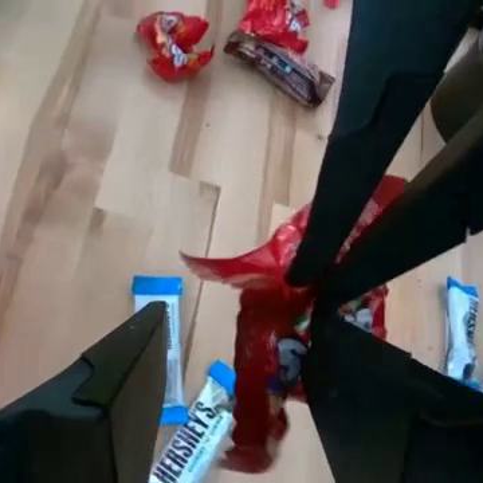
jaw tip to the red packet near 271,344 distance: 2 centimeters
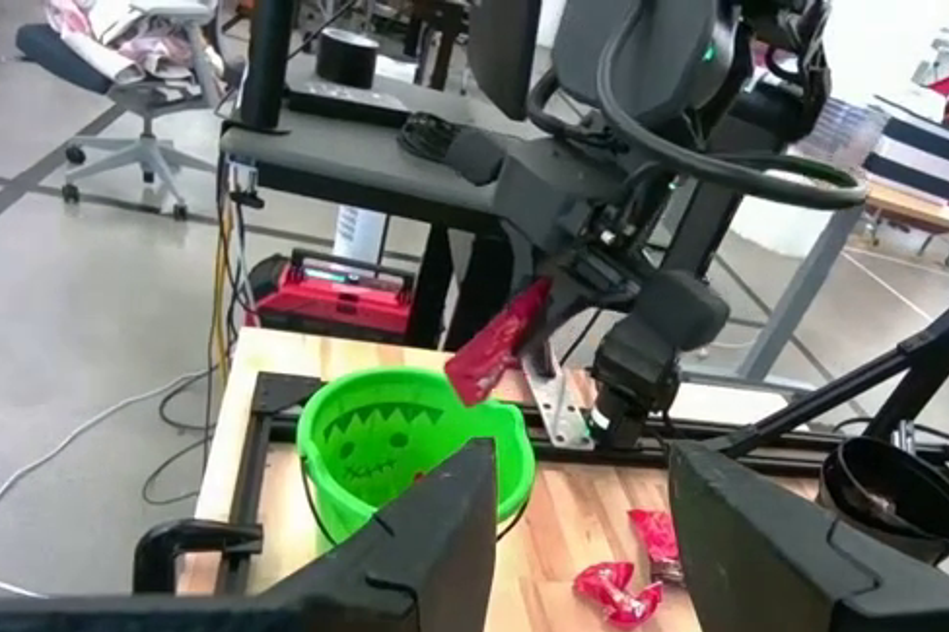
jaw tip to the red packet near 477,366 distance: 27 centimeters
